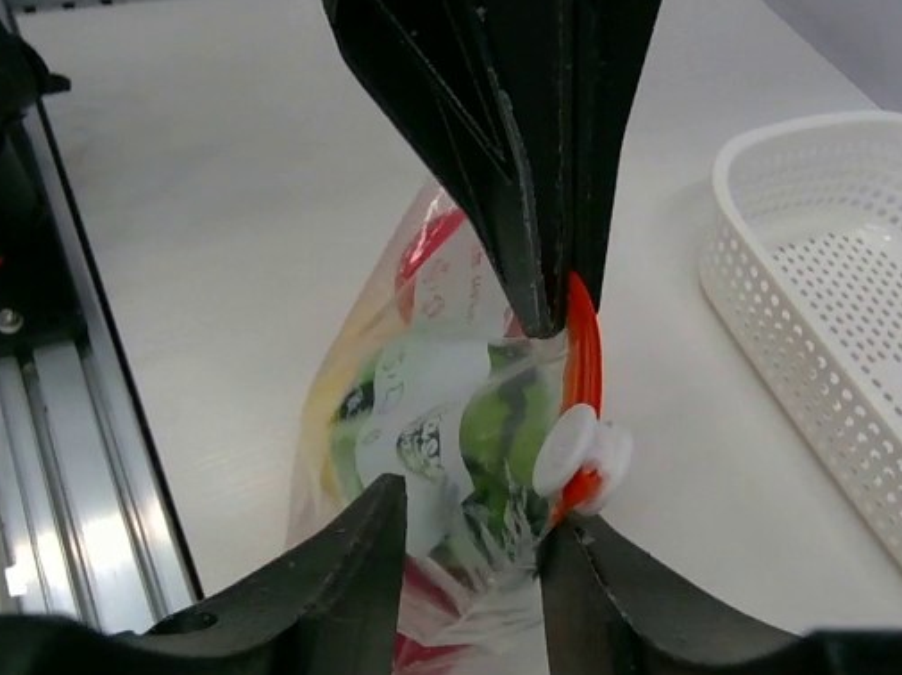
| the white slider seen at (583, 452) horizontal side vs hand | right |
